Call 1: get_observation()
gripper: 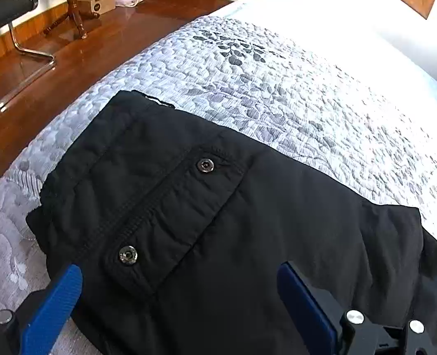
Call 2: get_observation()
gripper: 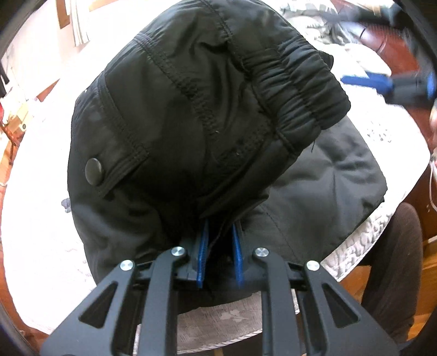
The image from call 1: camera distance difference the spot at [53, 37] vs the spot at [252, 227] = 47.1 inches.
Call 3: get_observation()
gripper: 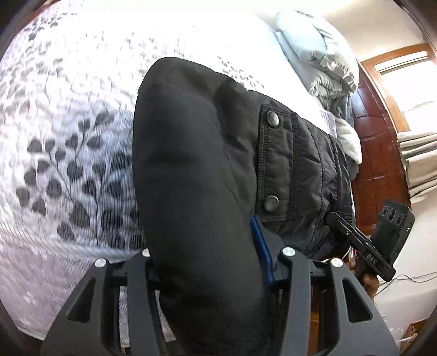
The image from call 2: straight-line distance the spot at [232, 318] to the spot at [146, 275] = 4.8 inches.
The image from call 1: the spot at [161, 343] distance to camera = 5.1 inches.
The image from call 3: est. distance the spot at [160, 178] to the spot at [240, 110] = 3.9 inches.
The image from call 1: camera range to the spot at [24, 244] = 6.6 inches.
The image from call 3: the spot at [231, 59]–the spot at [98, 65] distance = 15.5 inches.
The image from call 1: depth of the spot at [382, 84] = 24.8 inches.
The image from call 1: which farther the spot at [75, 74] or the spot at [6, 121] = The spot at [75, 74].
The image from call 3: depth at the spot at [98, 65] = 6.6 inches.
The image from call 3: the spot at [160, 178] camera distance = 3.2 inches.
